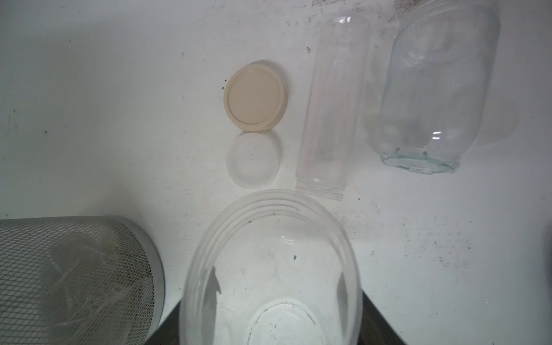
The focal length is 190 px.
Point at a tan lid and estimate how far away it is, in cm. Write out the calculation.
Position in the image: (256, 102)
Endpoints: (248, 65), (261, 131)
Size in the image = √((261 - 248)² + (131 - 65)²) = 67 px
Real size ≈ 8.2 cm
Depth = focal length · real size / size in the image = 190 · 8.2 / 67 = 23.3 cm
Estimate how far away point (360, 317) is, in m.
0.07
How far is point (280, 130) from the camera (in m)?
0.25
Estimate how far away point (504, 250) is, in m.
0.20
